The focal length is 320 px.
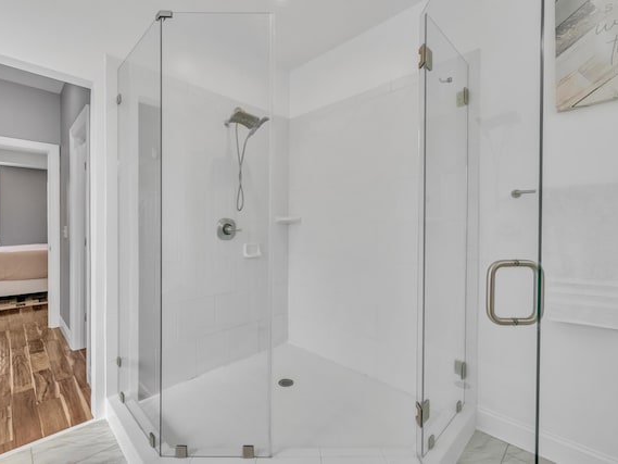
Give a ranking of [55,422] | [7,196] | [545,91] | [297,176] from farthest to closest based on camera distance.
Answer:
[7,196]
[297,176]
[55,422]
[545,91]

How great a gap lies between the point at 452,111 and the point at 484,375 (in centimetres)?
114

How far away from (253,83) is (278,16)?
0.84 metres

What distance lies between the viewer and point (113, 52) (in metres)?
1.82

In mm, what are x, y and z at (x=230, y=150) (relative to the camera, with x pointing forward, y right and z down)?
(1494, -367, -382)

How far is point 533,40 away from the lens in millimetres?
1072

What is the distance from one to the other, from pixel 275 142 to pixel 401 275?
1.51m

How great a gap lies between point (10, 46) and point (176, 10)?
34.5 inches

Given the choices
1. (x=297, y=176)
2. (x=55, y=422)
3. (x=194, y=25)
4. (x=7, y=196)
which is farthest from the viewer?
(x=7, y=196)

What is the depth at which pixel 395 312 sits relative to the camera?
7.10 feet

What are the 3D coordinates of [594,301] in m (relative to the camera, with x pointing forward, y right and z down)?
(1.22, 1.06, 0.26)

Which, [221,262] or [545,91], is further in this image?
[221,262]

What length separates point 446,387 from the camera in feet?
4.90

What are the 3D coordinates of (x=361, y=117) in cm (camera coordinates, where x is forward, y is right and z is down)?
(233, 38, -83)

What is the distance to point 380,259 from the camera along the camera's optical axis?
2.26m

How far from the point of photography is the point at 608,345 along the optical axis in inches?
47.2

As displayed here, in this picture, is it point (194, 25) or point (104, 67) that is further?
point (104, 67)

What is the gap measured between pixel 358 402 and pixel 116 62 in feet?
8.09

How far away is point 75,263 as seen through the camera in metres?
2.81

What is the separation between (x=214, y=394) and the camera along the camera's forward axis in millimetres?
1590

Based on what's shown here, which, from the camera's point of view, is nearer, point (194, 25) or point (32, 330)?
point (194, 25)

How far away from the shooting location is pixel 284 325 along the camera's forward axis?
2.85 m

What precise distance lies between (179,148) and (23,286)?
464 cm
